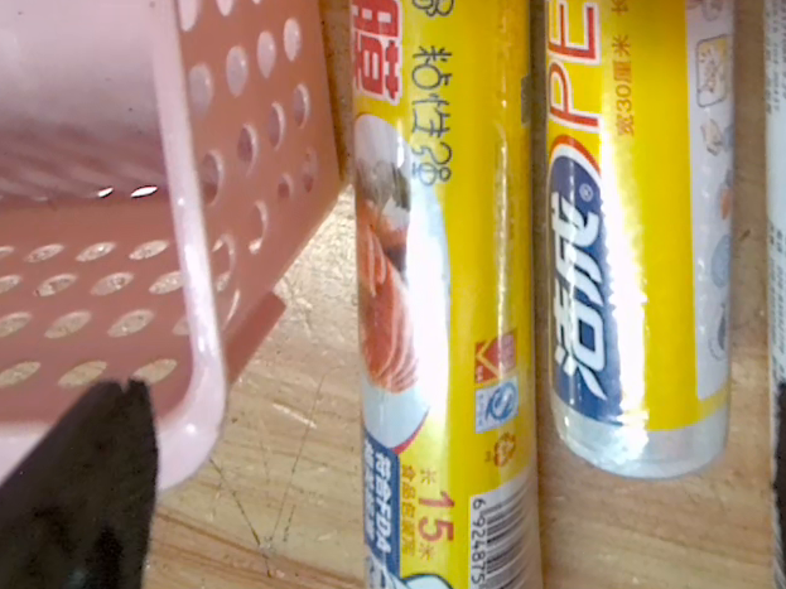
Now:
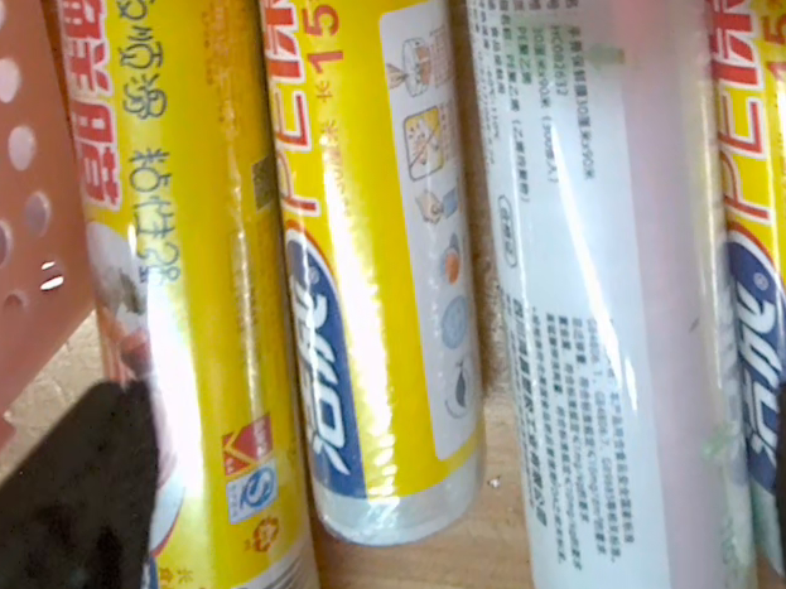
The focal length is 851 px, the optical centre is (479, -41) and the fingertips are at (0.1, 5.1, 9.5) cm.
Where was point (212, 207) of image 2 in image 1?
[481, 115]
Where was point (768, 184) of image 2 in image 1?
out of view
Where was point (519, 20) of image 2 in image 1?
out of view
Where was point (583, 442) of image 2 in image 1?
out of view
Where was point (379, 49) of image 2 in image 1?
out of view
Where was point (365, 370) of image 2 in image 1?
[630, 296]
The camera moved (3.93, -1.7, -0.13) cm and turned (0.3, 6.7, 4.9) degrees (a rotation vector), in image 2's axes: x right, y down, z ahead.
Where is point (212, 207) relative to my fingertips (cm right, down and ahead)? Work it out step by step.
In image 1: (481, 115)
Lens distortion: small
With the camera's turn undone = (481, 115) rotated by (-0.3, -6.7, -4.9) degrees = (395, 124)
Disparity in x = 395 - 212 = 183 px
Pixels from centre = 395 - 479 = -84 px
Depth = (focal length * move right - pixels from centre * move ahead) / disparity = (851 * 3.93 - (-84) * (-0.13)) / 183 = (3344.43 - 10.92) / 183 = 3333.51 / 183 = 18.2 cm
Right of the camera ~ -5.7 cm
Down from the camera ~ 5.0 cm
From the fingertips = (right, down, depth) - fingertips = (-5.7, 5.0, 18.2) - (0.1, 5.1, 9.5) = (-5.8, -0.1, 8.7) cm
Between the fingers? no
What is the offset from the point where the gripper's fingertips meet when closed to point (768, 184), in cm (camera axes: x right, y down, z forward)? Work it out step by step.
In image 1: out of view, so can't triangulate
Depth by eye ~ 16.6 cm
Right of the camera ~ 5.7 cm
Down from the camera ~ 4.1 cm
From the fingertips = (right, down, depth) - fingertips = (5.7, 4.1, 16.6) - (0.1, 5.1, 9.5) = (5.6, -1.0, 7.1) cm
Between the fingers? no
